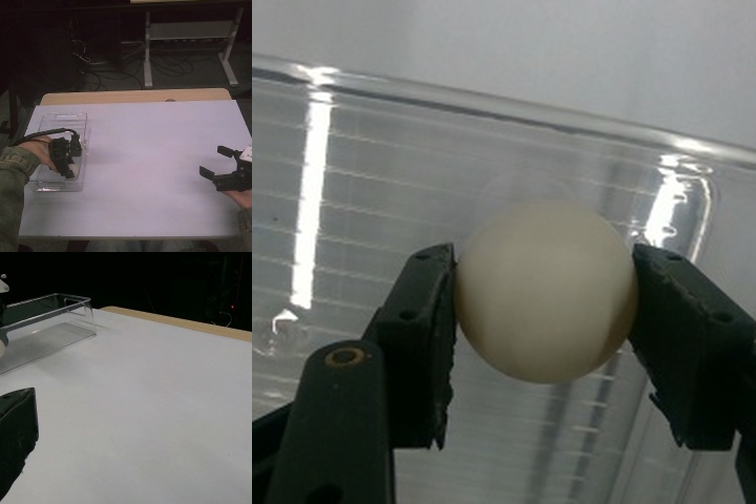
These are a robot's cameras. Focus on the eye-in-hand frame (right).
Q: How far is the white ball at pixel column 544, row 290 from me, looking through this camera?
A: I'd estimate 7.7cm.
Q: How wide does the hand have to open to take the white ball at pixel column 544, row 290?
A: 3.6cm or so.
